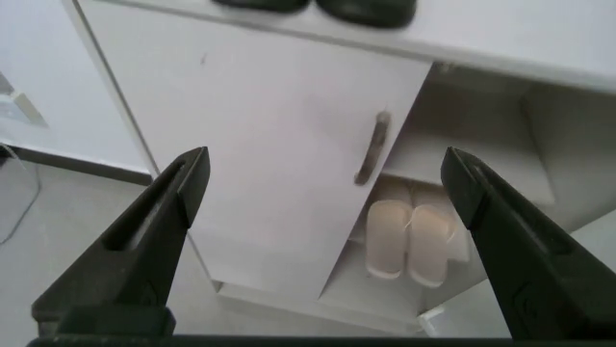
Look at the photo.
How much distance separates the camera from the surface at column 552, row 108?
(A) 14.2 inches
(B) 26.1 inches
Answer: A
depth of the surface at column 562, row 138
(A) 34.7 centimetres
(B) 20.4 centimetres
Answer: A
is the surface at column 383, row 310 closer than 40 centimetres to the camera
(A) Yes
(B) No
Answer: B
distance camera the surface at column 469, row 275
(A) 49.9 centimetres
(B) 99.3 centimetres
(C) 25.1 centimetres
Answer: A
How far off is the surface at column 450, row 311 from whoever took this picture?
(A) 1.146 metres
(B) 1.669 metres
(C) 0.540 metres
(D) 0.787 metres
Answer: C
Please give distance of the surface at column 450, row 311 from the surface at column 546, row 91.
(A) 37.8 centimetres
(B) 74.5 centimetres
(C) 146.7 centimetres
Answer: A
